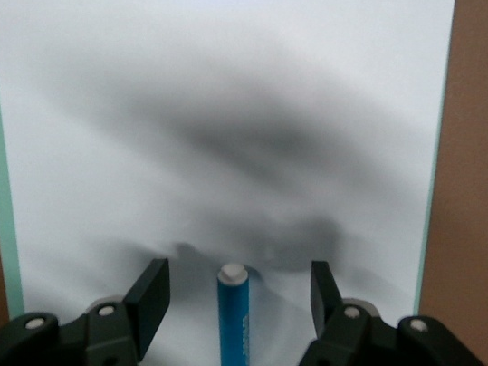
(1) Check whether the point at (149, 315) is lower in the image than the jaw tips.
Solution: Yes.
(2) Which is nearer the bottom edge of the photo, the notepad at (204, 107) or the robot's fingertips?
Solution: The robot's fingertips.
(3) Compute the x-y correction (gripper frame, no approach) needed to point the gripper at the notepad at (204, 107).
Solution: 1.8 cm left, then 7.9 cm up.
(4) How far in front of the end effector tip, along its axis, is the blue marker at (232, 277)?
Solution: 0.8 cm.
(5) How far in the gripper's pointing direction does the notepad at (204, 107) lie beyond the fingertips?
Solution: 1.2 cm.
